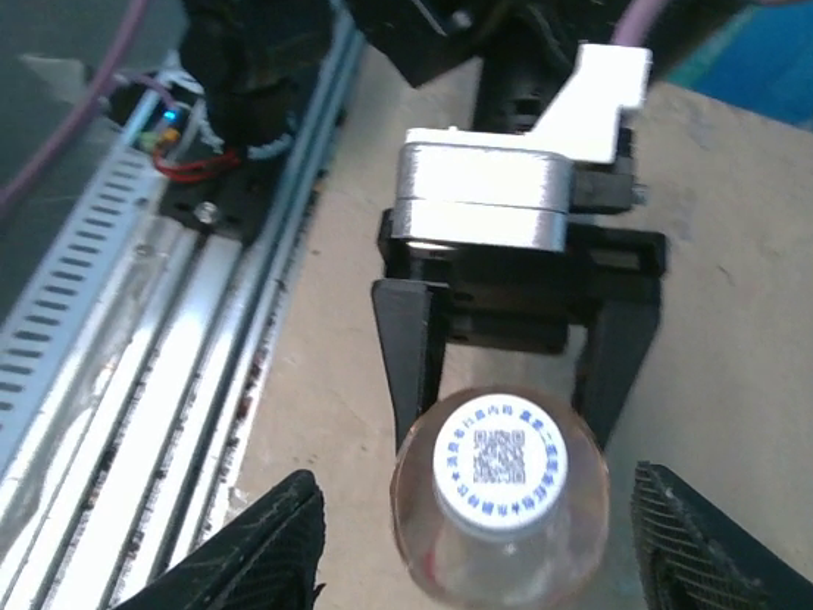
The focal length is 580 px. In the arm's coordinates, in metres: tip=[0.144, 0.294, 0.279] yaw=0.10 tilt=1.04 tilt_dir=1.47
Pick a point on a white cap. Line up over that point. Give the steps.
White cap: at (502, 457)
Going straight down, the gripper lands at: (437, 523)
Error right in the picture ≈ 0.012 m
Error up in the picture ≈ 0.013 m
Picture right, in the arm's axes = (cos(yaw), sin(yaw)) = (cos(0.10), sin(0.10)) = (0.995, 0.100)
Picture up, in the arm's axes = (-sin(yaw), cos(yaw)) = (-0.100, 0.995)
Move = error right * picture right + error up * picture up = 0.012 * (0.995, 0.100) + 0.013 * (-0.100, 0.995) = (0.011, 0.014) m
New position = tip + move = (0.144, 0.294) + (0.011, 0.014) = (0.155, 0.308) m
Distance to move = sqrt(0.011^2 + 0.014^2) = 0.018 m
Lined up to begin with (within 0.02 m)? 0.018 < 0.02, so yes
